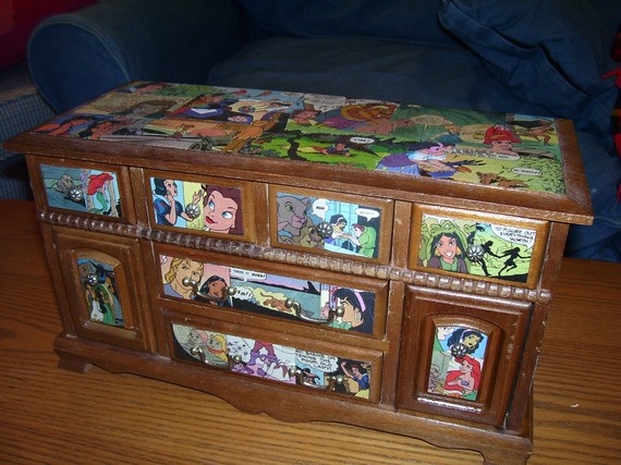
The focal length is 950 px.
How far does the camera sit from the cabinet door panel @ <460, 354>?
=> It's 540 millimetres away.
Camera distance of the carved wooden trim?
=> 542 millimetres or so.
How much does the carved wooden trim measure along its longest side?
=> 289 millimetres.
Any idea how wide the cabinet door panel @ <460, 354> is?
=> That'd be about 68 millimetres.
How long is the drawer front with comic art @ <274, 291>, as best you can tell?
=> I'd guess 133 millimetres.
